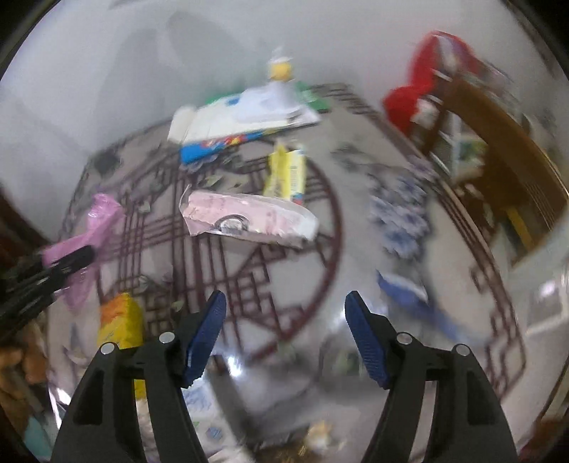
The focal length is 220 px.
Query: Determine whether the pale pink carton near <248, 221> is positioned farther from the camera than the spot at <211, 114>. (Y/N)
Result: N
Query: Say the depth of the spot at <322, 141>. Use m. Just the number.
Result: 0.382
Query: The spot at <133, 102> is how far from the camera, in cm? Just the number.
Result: 42.4
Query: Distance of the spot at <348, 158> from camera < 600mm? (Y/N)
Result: Y
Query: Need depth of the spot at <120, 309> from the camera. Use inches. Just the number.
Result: 7.8
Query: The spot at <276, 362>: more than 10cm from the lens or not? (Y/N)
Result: Y
